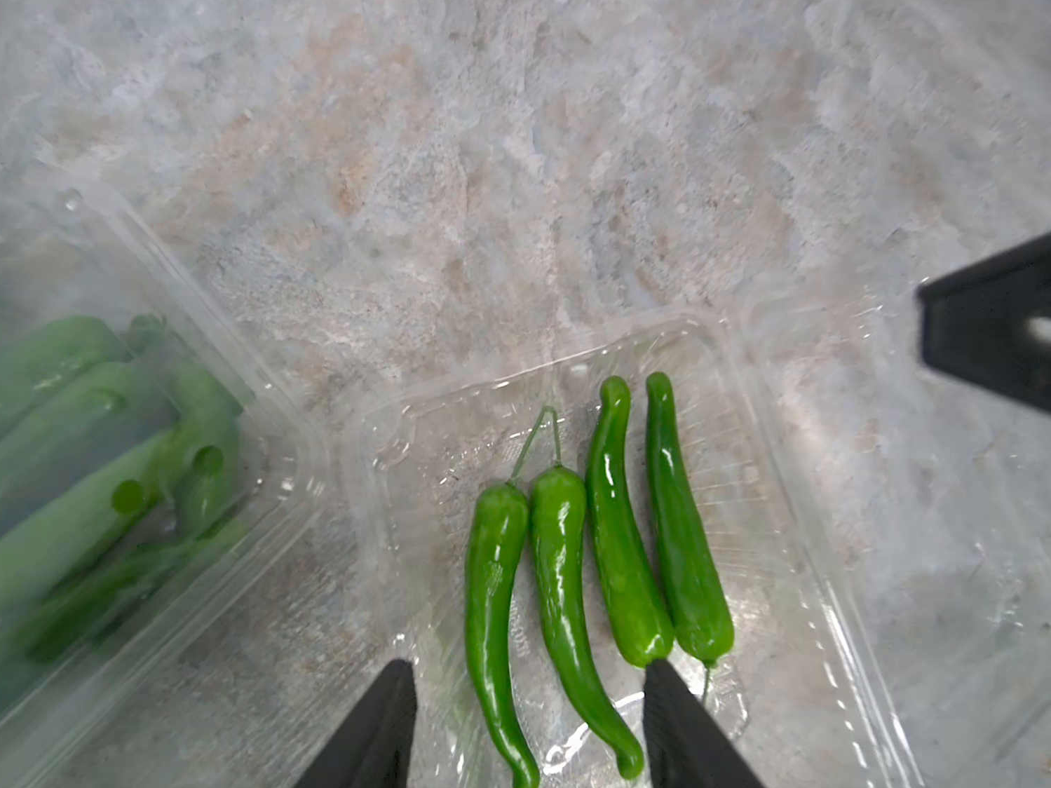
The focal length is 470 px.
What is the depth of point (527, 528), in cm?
17.9
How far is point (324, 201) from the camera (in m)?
0.20
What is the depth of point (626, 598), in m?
0.18
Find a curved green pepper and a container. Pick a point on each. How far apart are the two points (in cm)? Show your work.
Curved green pepper: at (697, 602), depth ≈ 17.4 cm
Container: at (43, 254), depth ≈ 19.4 cm
Offset across the image ≈ 29.2 cm
Depth offset = 19.4 - 17.4 = 2.0 cm
Straight-line distance = sqrt(offset across the image^2 + depth offset^2) = sqrt(29.2^2 + 2.0^2) = 29.3 cm
